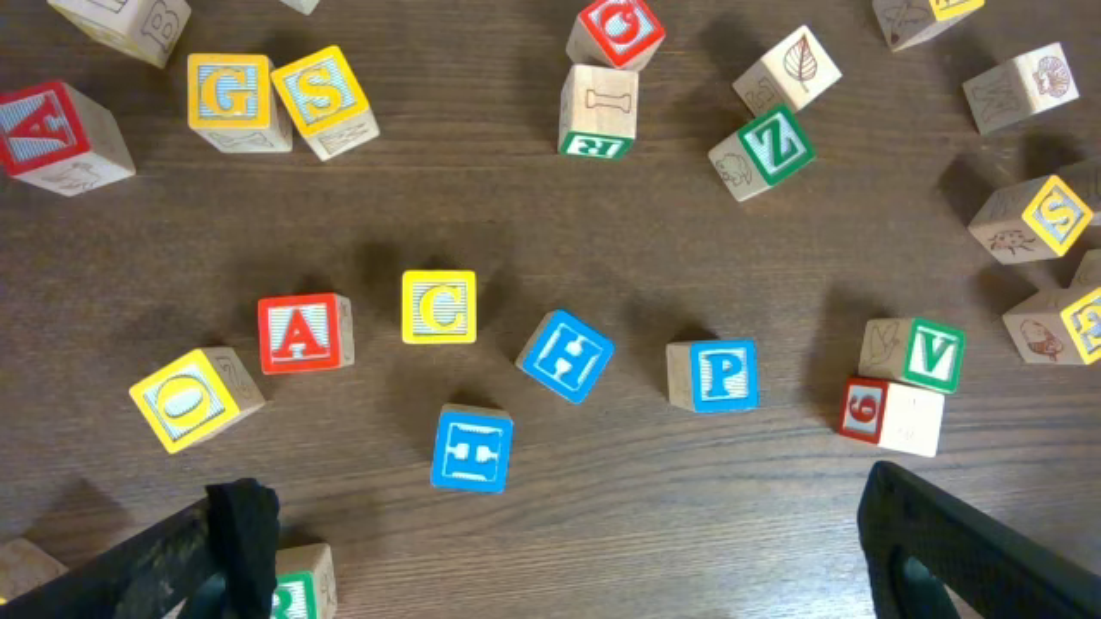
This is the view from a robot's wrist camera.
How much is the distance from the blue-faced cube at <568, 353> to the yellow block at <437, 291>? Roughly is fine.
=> 6 centimeters.
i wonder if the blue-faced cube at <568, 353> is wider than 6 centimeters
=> Nope.
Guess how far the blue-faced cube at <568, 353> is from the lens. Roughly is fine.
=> 24 centimeters.
